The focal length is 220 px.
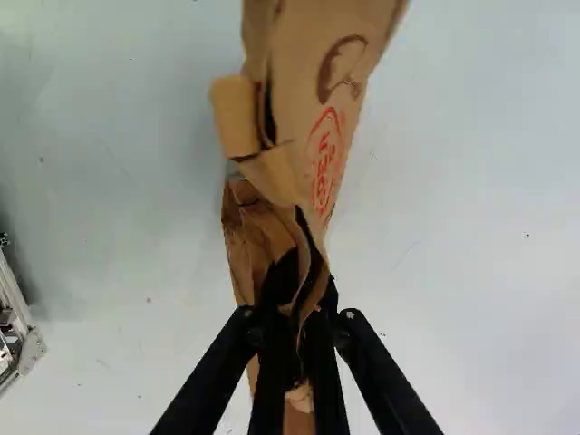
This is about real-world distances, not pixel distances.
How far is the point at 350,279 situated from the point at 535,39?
63.3cm

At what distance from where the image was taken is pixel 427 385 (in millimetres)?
732

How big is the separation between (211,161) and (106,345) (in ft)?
1.585

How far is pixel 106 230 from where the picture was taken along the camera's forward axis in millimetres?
393

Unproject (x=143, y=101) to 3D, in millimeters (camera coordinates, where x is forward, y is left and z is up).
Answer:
(338, 248, 200)

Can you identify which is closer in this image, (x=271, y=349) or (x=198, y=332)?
(x=271, y=349)

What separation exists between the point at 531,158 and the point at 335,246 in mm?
514

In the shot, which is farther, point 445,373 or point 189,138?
point 445,373

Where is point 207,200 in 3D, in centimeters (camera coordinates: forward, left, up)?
(40.7, 17.2, 5.0)

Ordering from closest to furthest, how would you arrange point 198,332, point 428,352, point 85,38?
point 85,38 → point 198,332 → point 428,352

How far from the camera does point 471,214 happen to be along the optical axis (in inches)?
20.43

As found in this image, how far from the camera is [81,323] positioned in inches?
17.53

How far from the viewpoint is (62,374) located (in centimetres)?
48.0

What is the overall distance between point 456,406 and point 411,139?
3.424ft

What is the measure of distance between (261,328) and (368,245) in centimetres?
42.1

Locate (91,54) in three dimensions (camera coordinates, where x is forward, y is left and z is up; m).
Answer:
(0.306, 0.311, 0.258)

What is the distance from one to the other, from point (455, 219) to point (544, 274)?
1.453 feet

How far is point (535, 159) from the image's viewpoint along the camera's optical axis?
1.636 feet

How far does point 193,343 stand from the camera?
51.0cm

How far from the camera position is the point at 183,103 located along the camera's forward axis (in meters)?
0.348

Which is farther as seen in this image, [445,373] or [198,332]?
[445,373]

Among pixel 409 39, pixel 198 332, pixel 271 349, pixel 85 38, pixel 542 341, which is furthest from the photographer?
pixel 542 341

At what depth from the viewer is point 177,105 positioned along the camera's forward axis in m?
0.347
